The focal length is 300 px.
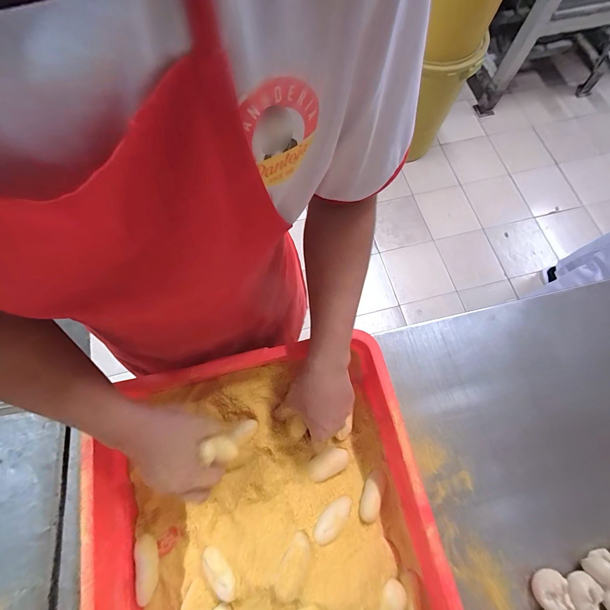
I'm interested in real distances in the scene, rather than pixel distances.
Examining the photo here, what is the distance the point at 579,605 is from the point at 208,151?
70.7cm

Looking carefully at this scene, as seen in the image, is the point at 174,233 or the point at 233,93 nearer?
the point at 233,93

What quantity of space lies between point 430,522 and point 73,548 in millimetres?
468

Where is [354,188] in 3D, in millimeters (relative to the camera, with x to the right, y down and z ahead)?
(50, -117, 298)

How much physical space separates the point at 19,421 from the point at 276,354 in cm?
40.0

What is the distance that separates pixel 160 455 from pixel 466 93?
108.21 inches

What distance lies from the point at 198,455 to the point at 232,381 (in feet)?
0.387

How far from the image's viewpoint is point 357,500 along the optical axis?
429 millimetres

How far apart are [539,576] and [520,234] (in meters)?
1.685

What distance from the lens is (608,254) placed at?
3.380ft

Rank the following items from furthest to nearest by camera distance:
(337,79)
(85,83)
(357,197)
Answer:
(357,197) → (337,79) → (85,83)

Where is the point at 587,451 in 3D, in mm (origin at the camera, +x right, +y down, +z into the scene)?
(462, 239, 484)

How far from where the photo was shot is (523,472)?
1.567 feet

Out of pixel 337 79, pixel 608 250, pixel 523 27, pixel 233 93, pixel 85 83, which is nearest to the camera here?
pixel 85 83

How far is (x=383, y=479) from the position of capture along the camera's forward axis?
1.456 feet

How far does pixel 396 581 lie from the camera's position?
39.3cm

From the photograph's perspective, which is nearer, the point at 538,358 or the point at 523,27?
the point at 538,358

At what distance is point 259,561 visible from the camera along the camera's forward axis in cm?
37.2

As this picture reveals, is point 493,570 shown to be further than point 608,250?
No

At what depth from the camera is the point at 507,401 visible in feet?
1.680

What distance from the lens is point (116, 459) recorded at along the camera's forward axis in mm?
430

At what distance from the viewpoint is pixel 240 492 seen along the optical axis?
0.430 meters

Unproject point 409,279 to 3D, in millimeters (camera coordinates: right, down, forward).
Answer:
(541, -134, 1531)
